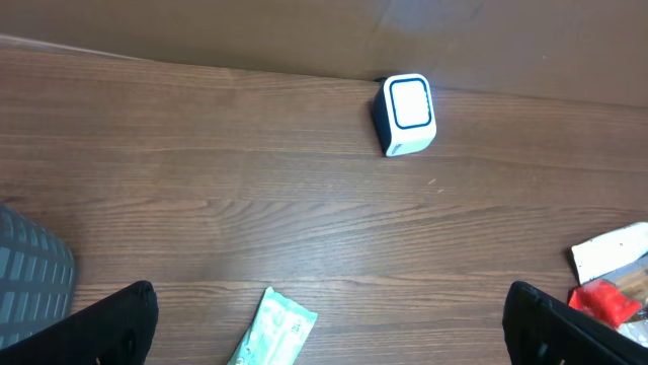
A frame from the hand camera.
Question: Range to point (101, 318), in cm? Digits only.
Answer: 6.9

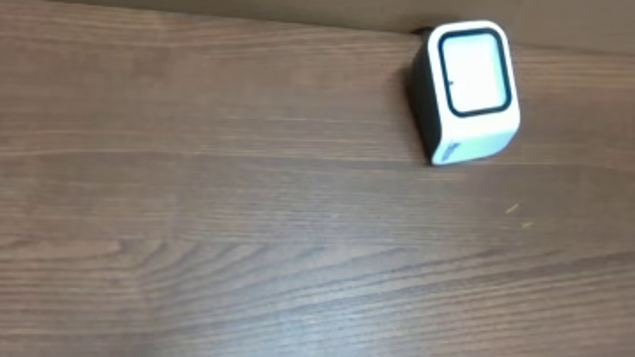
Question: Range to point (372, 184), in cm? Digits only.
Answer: 58.8

